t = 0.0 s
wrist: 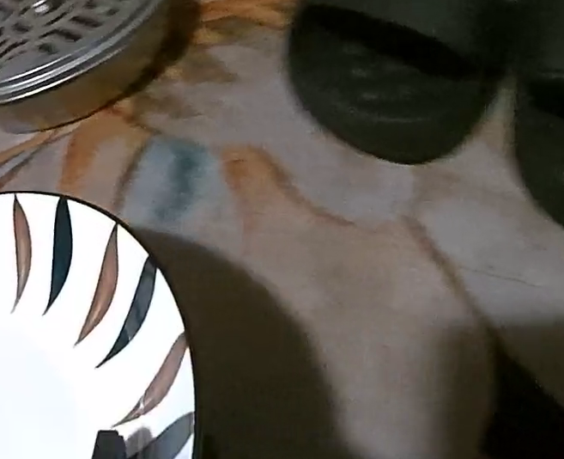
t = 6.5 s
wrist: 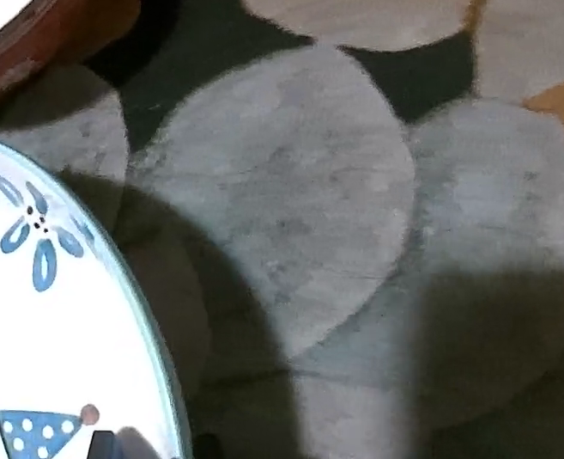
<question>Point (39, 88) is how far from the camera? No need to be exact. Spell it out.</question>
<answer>eighteen centimetres</answer>
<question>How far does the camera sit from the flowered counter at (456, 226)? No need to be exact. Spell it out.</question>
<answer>fourteen centimetres</answer>
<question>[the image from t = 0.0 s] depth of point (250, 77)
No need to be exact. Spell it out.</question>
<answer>twenty-six centimetres</answer>
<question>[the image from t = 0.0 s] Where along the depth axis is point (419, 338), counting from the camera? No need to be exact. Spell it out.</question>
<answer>eighteen centimetres</answer>
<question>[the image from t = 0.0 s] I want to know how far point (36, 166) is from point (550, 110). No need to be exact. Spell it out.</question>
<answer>twenty-four centimetres</answer>
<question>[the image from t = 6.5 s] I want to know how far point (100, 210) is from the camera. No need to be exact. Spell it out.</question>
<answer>sixteen centimetres</answer>
